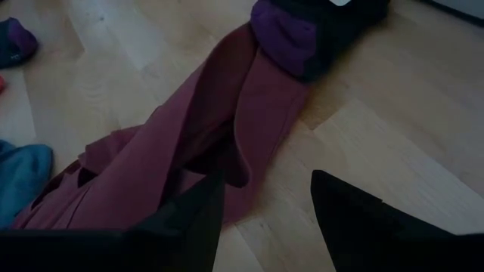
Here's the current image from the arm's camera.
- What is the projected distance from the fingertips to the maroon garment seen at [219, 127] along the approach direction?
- 2.6 inches
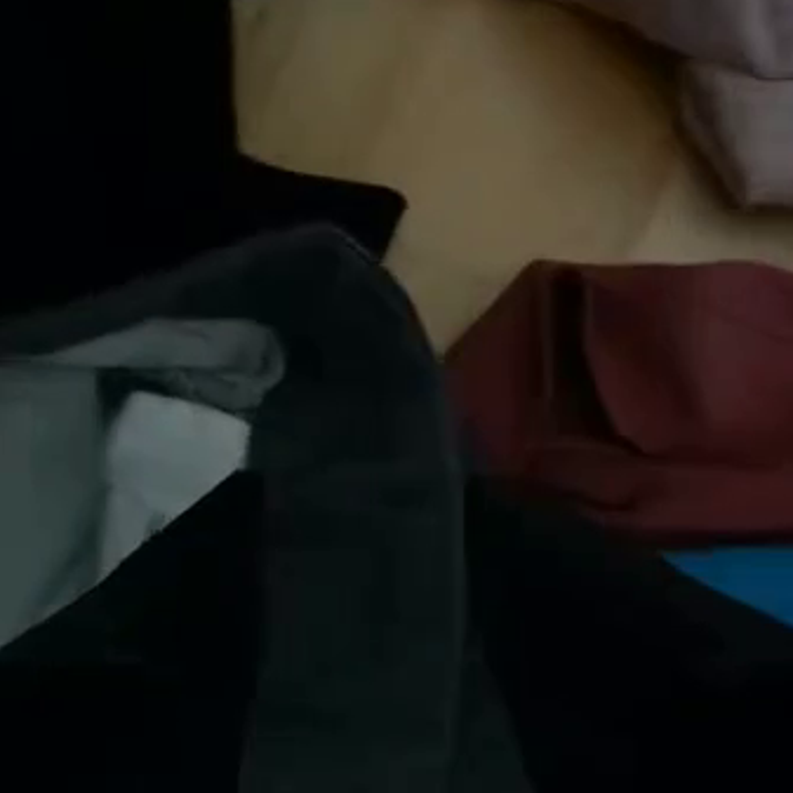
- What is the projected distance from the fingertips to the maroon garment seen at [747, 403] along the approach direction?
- 2.8 inches
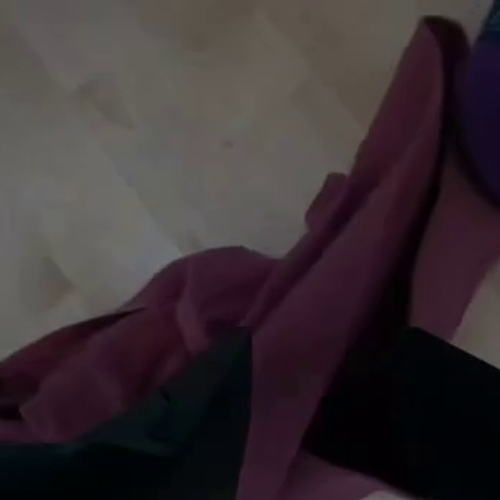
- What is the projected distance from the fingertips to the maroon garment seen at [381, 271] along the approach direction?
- 0.9 inches
